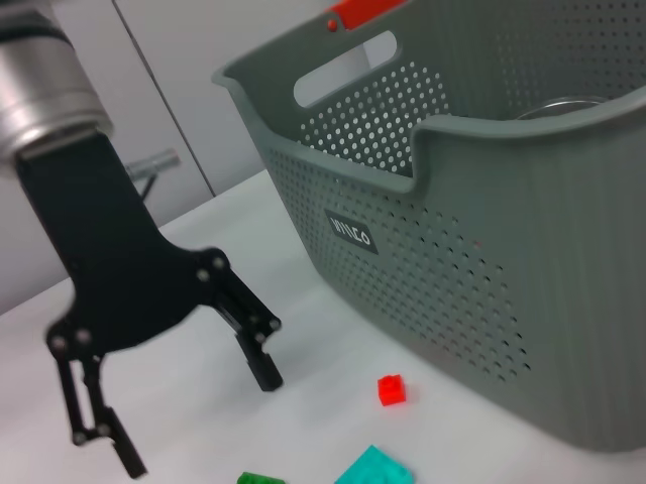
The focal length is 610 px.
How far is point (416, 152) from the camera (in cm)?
25.4
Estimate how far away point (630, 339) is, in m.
0.256
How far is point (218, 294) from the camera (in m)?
0.337
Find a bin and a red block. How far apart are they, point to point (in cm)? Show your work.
Bin: pixel (485, 253), depth ≈ 26.8 cm
Red block: pixel (393, 389), depth ≈ 38.9 cm
Gap across the image ≈ 9.2 cm
Depth gap = 38.9 − 26.8 = 12.1 cm
Straight-line distance = √(gap across the image² + depth gap²) = √(9.2² + 12.1²) = 15.2 cm
